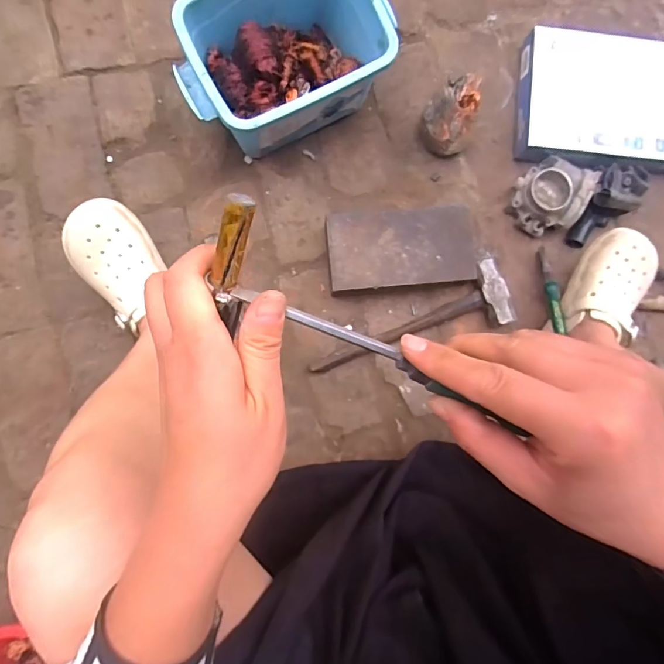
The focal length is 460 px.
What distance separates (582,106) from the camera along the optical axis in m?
0.719

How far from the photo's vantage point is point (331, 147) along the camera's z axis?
74.5 centimetres

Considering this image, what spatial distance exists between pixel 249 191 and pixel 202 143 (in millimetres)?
108

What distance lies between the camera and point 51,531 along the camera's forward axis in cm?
26.8

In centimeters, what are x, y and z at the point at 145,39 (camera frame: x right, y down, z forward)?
(-29.4, -46.0, 72.2)

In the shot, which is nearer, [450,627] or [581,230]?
[450,627]

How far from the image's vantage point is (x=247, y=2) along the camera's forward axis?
0.627 metres

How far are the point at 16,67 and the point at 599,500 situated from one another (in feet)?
3.015

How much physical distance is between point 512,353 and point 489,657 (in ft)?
1.100

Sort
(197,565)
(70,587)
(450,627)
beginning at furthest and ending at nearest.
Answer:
(450,627) > (70,587) > (197,565)

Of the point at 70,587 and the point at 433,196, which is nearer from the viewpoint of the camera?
the point at 70,587

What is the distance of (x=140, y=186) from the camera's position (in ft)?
2.386

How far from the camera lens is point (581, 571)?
0.375 meters

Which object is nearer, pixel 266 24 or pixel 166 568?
pixel 166 568

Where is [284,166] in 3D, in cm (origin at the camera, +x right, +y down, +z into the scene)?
(-7.7, -26.8, 74.3)

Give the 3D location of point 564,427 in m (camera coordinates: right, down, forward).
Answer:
(0.093, 0.038, 0.184)

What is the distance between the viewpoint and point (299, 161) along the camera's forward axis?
74.3cm

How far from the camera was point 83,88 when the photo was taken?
2.341 feet

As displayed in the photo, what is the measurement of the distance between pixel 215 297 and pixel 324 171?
1.886 feet

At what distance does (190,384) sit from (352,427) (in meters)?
0.550

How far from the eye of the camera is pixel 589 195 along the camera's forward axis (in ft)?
2.314

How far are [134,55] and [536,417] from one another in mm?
815

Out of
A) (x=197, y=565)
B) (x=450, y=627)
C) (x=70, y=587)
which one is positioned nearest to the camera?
(x=197, y=565)
